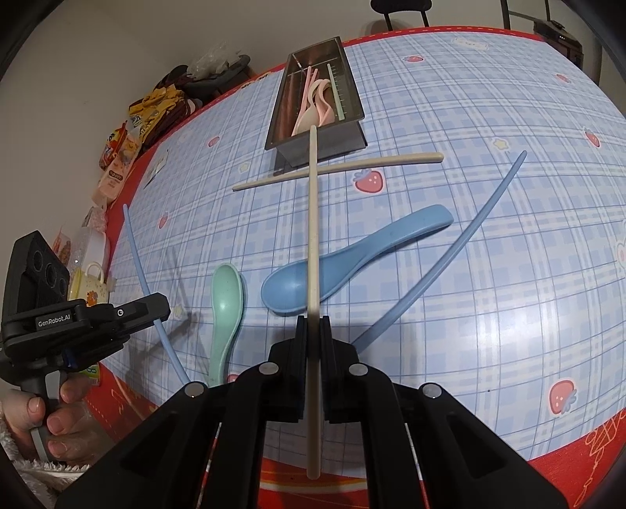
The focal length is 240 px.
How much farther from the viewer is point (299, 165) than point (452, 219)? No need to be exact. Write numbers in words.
eighty-nine millimetres
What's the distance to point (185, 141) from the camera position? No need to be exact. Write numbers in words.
four hundred thirty-five millimetres
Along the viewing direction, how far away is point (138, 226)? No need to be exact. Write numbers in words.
three hundred ninety millimetres
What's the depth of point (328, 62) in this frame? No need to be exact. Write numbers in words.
three hundred sixteen millimetres
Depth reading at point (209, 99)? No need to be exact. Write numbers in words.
eight hundred twenty-six millimetres
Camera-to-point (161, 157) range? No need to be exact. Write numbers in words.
four hundred eighty millimetres
